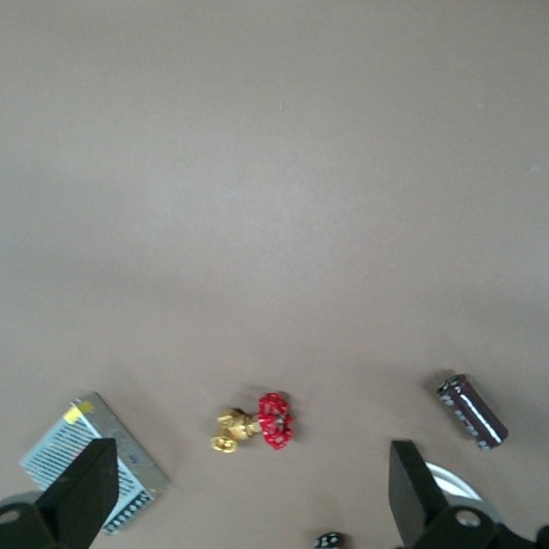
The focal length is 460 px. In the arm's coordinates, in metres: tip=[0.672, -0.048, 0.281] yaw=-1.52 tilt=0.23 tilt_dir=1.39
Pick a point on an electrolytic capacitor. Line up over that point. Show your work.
Electrolytic capacitor: pixel (457, 392)
Where the gripper would land: (337, 344)
Gap right in the picture: about 0.104 m
Gap up in the picture: about -0.036 m
Picture right, in the arm's axes = (cos(yaw), sin(yaw)) = (cos(-1.52), sin(-1.52)) = (0.051, -0.999)
Picture up, in the arm's axes = (-sin(yaw), cos(yaw)) = (0.999, 0.051)
Move = gap right * picture right + gap up * picture up = 0.104 * (0.051, -0.999) + (-0.036) * (0.999, 0.051) = (-0.031, -0.106) m
Goal = tip + move = (0.672, -0.048) + (-0.031, -0.106) = (0.641, -0.154) m
Length of the move = sqrt((-0.031)^2 + (-0.106)^2) = 0.110 m
Already lined up (within 0.02 m)? 0.110 >= 0.02, so no
